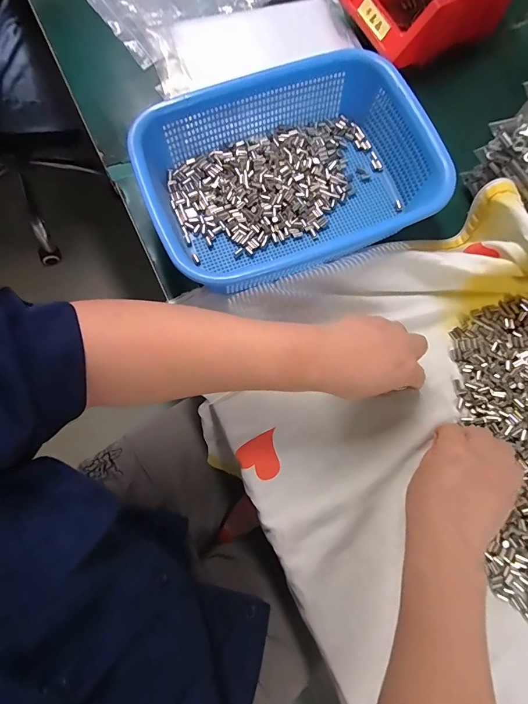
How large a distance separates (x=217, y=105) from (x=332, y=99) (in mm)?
138

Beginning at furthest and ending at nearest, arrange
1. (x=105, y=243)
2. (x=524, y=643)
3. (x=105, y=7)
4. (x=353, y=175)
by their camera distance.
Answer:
(x=105, y=243) > (x=105, y=7) > (x=353, y=175) > (x=524, y=643)

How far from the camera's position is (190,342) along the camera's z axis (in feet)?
0.851

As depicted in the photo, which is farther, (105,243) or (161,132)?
(105,243)

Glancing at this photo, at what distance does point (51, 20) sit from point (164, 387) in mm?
629

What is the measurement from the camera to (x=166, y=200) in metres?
0.393

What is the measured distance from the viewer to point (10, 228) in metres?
1.276

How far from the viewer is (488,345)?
1.259ft

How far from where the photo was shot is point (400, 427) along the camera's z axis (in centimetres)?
36.5

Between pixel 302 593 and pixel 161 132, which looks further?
pixel 161 132

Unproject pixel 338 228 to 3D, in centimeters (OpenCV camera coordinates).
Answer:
(8.4, -13.9, 41.0)

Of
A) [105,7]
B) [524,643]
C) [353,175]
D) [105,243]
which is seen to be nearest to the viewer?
[524,643]

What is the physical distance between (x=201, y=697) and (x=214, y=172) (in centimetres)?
46.1

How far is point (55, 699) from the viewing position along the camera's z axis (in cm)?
18.4

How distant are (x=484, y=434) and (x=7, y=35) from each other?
1053 mm

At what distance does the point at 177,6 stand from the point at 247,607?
0.776m

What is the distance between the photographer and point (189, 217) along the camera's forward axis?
39.9 centimetres

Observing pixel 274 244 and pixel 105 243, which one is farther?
pixel 105 243

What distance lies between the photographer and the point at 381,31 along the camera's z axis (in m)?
0.435

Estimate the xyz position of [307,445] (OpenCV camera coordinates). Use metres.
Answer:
(0.043, 0.093, 0.359)

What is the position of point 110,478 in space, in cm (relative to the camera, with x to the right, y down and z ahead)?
(-19.9, 16.5, 47.3)

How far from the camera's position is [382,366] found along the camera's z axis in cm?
28.5

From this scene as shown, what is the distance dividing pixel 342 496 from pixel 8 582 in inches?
10.30
